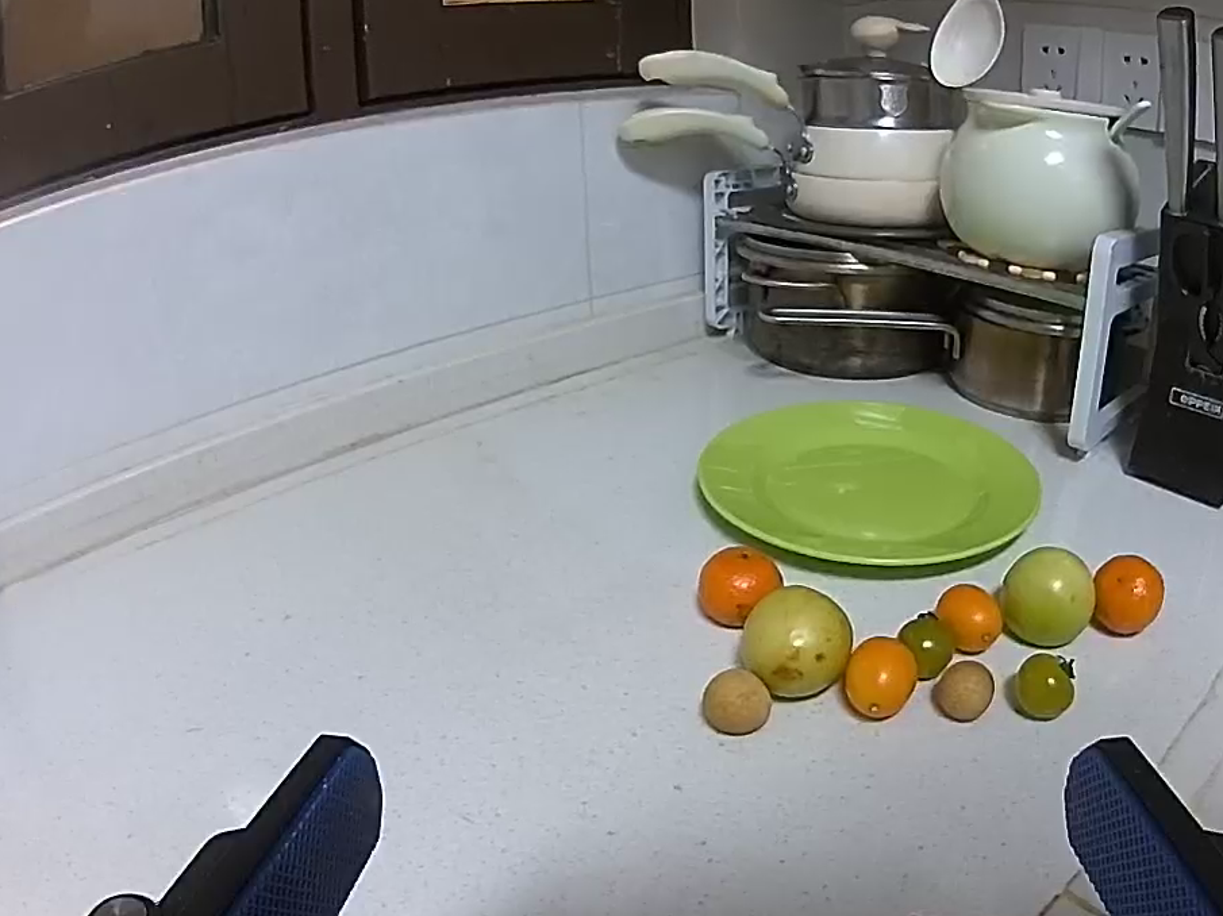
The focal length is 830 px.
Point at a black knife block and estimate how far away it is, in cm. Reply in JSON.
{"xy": [1206, 361], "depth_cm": 49.8}
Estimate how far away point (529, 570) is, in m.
0.469
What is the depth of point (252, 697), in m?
0.365
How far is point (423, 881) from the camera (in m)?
0.281
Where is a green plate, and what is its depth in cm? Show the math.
Location: (869, 487)
Opposite edges: (696, 473), (1041, 496)
Span in the image = √((1041 − 696)² + (496 − 473)²) = 346 px
True span ≈ 22.0 cm
Depth = focal length × true span / span in the image = 830 × 22.0 / 346 = 52.8 cm
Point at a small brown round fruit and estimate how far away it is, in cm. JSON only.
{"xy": [735, 701], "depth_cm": 34.8}
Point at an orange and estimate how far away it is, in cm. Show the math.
Location: (739, 585)
Opposite edges: (703, 615), (762, 554)
Span in the image = √((762 − 703)² + (615 − 554)²) = 85 px
True span ≈ 4.3 cm
Depth = focal length × true span / span in the image = 830 × 4.3 / 85 = 42.0 cm
